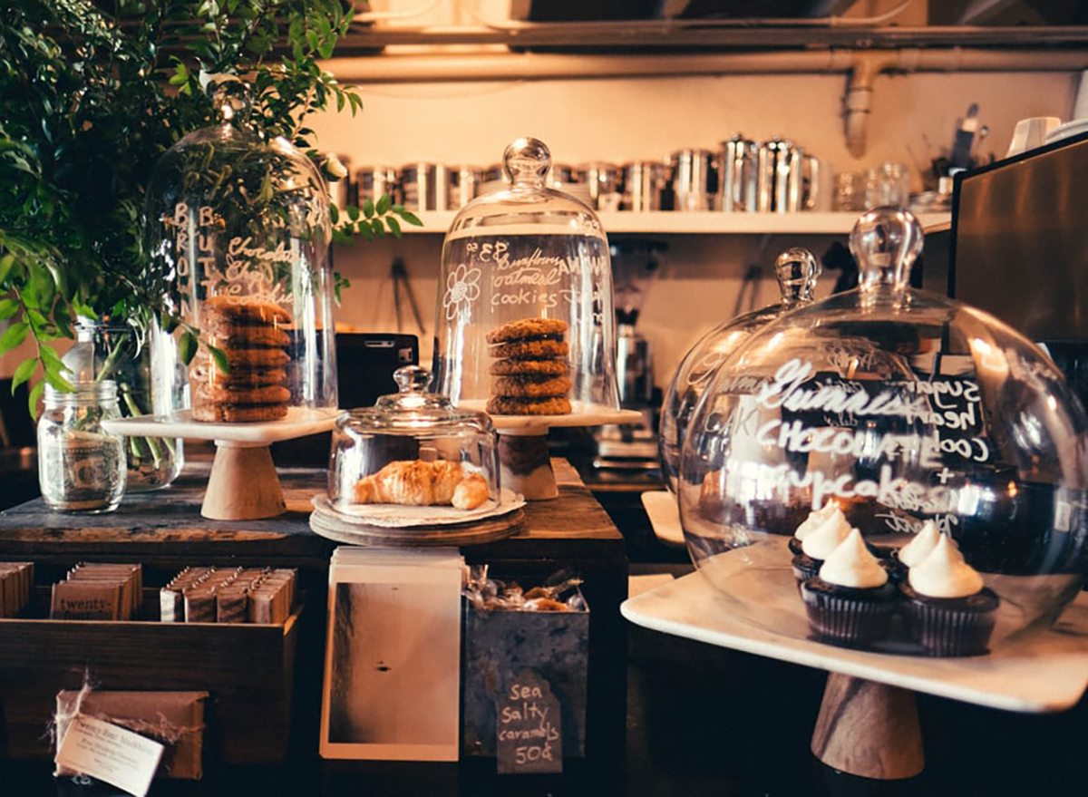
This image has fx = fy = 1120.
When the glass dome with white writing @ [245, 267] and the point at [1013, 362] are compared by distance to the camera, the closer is the point at [1013, 362].
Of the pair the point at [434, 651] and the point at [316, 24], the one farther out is the point at [316, 24].
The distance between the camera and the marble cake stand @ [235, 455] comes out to 1001 mm.
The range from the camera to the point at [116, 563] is 922 mm.
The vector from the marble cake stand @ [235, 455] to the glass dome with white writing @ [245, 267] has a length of 191 mm.
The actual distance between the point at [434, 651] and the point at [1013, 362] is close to 475 mm.
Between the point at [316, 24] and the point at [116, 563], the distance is 538 mm.
